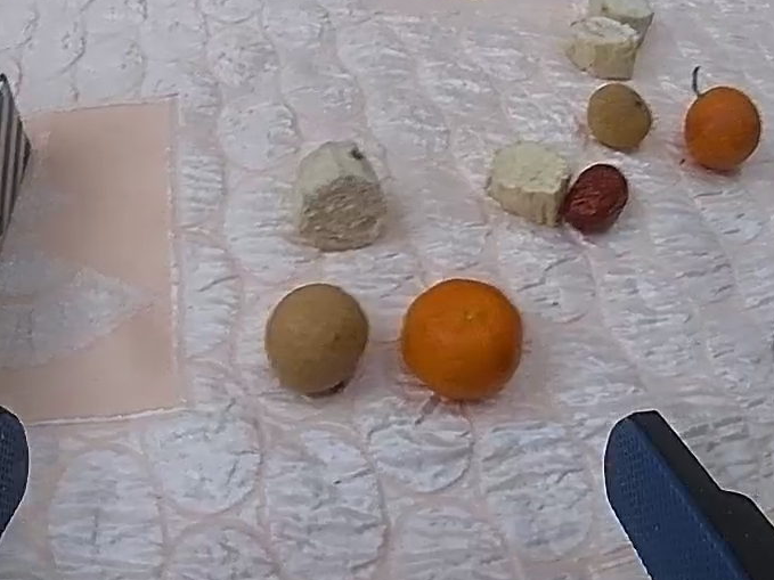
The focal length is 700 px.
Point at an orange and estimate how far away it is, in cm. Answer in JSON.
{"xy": [459, 335], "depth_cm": 16.4}
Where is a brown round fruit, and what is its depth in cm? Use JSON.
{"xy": [320, 325], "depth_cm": 17.0}
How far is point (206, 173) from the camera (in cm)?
23.5
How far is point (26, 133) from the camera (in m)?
0.252
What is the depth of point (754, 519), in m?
0.071
